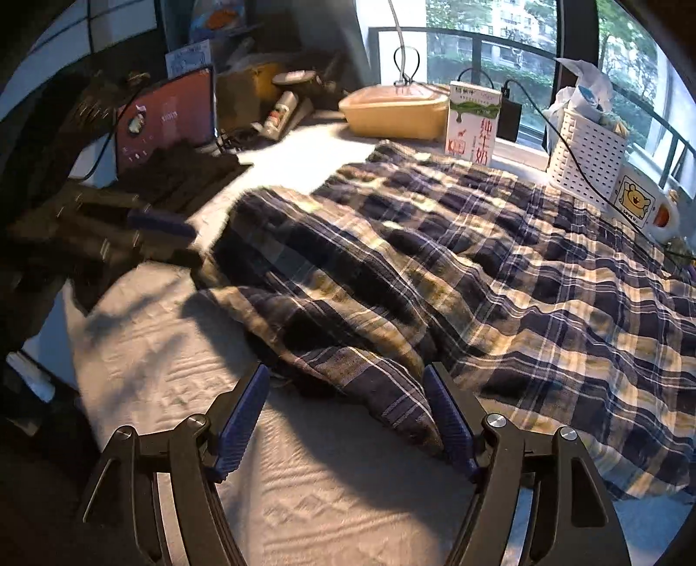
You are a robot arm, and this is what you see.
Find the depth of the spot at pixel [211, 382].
13.4 cm.
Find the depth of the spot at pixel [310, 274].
15.1 cm.
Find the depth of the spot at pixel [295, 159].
31.1 cm.
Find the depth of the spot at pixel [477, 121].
24.8 cm.
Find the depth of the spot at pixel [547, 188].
19.4 cm.
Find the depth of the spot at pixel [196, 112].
33.4 cm.
